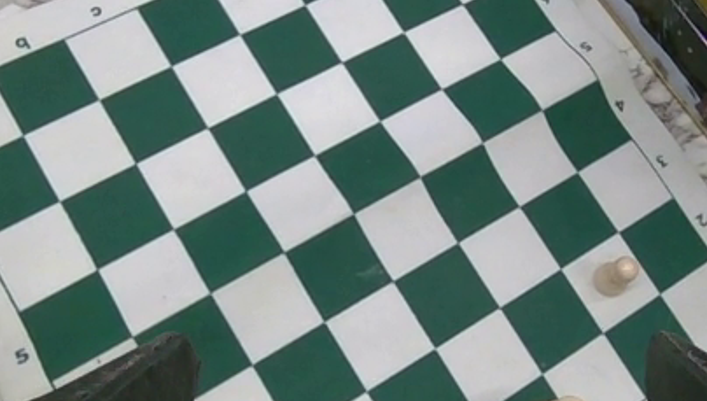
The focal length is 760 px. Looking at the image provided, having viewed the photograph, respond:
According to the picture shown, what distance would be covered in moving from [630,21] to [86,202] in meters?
0.289

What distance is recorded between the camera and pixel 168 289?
0.350m

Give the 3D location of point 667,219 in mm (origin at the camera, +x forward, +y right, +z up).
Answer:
(371, 161, -10)

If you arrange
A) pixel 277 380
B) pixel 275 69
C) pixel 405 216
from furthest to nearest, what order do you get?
pixel 275 69 → pixel 405 216 → pixel 277 380

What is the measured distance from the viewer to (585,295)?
14.05 inches

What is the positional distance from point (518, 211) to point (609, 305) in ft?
0.211

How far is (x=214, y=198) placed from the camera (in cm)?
36.6

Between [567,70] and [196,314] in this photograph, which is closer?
[196,314]

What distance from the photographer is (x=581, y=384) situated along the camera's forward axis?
0.342 metres

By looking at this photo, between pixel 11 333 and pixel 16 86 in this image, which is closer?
pixel 11 333

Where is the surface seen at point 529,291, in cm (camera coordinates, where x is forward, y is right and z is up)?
(35.6, 8.5, -4.4)

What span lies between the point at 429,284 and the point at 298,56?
0.133 meters

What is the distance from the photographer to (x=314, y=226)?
36.2 centimetres

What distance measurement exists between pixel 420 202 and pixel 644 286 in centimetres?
11.9

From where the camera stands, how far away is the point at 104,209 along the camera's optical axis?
36.2 cm

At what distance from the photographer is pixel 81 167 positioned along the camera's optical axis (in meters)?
0.369

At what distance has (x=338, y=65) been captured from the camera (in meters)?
0.392

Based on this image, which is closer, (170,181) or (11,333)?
(11,333)

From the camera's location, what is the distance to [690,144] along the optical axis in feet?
1.272

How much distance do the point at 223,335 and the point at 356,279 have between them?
6.4cm

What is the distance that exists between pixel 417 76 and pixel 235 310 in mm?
148

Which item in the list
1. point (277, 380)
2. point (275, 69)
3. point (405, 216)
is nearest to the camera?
point (277, 380)

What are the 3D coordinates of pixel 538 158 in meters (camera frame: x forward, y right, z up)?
(0.379, 0.094, 0.021)
